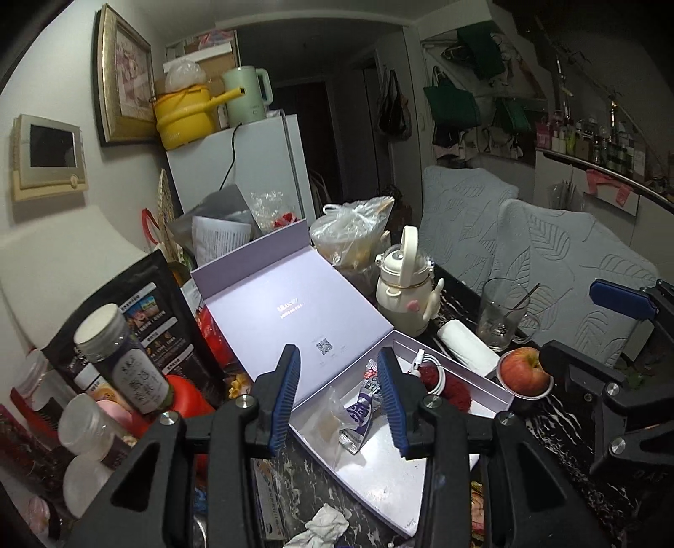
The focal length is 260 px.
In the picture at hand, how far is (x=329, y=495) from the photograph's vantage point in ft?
0.81

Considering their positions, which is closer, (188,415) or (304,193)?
(188,415)

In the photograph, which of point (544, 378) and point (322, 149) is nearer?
point (544, 378)

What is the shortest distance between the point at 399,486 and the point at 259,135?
40.61 inches

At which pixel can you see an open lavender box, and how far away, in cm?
[418, 476], 24.8 cm

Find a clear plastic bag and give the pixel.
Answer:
[324, 422]

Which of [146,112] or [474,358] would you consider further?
[146,112]

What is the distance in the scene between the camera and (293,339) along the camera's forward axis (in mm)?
368

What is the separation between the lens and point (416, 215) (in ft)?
7.32

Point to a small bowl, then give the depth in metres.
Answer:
(522, 396), 0.249 metres

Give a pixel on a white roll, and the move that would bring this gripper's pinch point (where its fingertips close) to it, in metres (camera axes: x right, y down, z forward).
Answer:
(466, 348), offset (0.215, 0.069, 0.249)

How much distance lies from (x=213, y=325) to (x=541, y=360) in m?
0.44

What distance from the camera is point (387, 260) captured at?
0.41 metres

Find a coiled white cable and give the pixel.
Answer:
(434,371)

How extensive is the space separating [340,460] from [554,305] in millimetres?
532

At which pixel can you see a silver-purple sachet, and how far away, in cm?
[360, 411], 30.2 cm

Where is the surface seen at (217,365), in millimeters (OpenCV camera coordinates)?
(-189, 129, 370)

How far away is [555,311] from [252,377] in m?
0.61

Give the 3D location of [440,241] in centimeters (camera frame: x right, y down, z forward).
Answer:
(38.8, -16.1, 89.7)

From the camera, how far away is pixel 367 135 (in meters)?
2.77

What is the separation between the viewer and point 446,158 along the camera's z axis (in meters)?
1.66

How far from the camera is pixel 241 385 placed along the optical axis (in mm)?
352

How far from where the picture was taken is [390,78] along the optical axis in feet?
5.52
